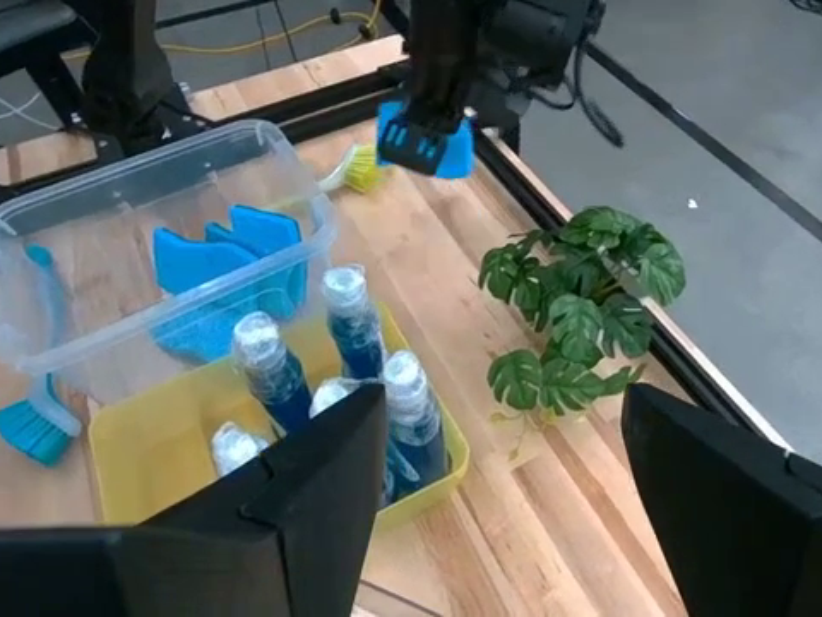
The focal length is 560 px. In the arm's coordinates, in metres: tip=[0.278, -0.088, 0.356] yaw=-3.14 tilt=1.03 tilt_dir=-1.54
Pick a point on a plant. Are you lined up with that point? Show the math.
Plant: at (577, 300)
Where the gripper would land if it went straight down: below the image
Gap right in the image ≈ 0.070 m
Gap up in the image ≈ 0.234 m
Image right, in the arm's axes = (cos(yaw), sin(yaw)) = (cos(-3.14), sin(-3.14)) = (-1.000, -0.002)
Image up, in the arm's axes = (-sin(yaw), cos(yaw)) = (0.002, -1.000)
Move = gap right × image right + gap up × image up = 0.070 × (-1.000, -0.002) + 0.234 × (0.002, -1.000) = (-0.070, -0.234) m
New position = tip + move = (0.278, -0.088) + (-0.070, -0.234) = (0.208, -0.322) m
Distance to move = √((-0.070)² + (-0.234)²) = 0.244 m
Lined up (within 0.02 m)? 0.244 ≥ 0.02, so no
